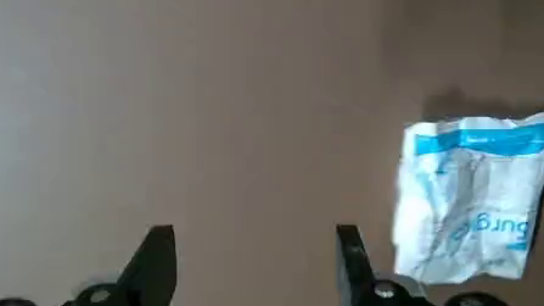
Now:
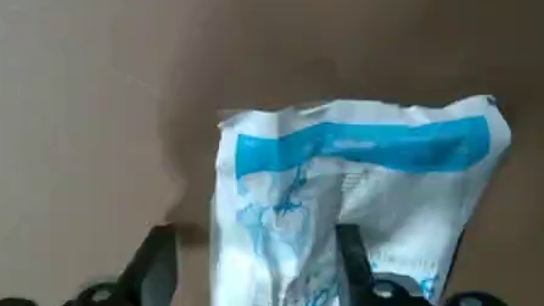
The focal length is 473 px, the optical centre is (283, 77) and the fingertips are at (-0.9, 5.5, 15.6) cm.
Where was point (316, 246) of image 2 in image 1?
[457, 197]
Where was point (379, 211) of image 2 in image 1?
[491, 179]
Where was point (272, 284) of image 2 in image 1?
[433, 218]
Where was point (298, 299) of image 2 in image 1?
[447, 229]
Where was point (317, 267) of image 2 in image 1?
[457, 212]
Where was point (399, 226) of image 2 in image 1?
[503, 188]
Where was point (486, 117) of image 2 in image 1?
out of view
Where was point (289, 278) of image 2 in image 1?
[442, 215]
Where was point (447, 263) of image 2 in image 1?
[534, 209]
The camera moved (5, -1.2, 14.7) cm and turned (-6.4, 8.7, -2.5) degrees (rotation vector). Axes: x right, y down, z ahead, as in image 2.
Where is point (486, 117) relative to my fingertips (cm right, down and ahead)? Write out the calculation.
Same point in image 1: out of view, so can't triangulate
Depth by eye: about 14.3 cm
Right of the camera = (x - centre x) * depth / focal length = (486 - 283) * 14.3 / 473 = 6.1 cm
Down from the camera = (y - centre y) * depth / focal length = (117 - 77) * 14.3 / 473 = 1.2 cm
Offset = (right, down, depth) - fingertips = (6.1, 1.2, 14.3) - (-0.9, 5.5, 15.6) = (7.0, -4.3, -1.3) cm
Between the fingers? no
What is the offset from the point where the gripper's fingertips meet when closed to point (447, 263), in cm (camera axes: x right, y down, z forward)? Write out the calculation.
Same point in image 1: (534, 209)
Lens distortion: small
Corrected for the turn = (534, 209) rotated by (6.4, -8.7, 2.5) degrees = (439, 155)
Disparity in y = 155 - 263 = -108 px
Pixels from centre = 155 - 77 = 78 px
Depth = (focal length * move down - pixels from centre * move ahead) / disparity = (473 * (-1.2) - 78 * 14.7) / (-108) = (-567.6 - 1146.6) / (-108) = -1714.2 / (-108) = 15.9 cm
Right of the camera = (x - centre x) * depth / focal length = (447 - 283) * 15.9 / 473 = 5.5 cm
Down from the camera = (y - centre y) * depth / focal length = (263 - 77) * 15.9 / 473 = 6.3 cm
Offset = (right, down, depth) - fingertips = (5.5, 6.3, 15.9) - (-0.9, 5.5, 15.6) = (6.4, 0.8, 0.3) cm
Between the fingers? no
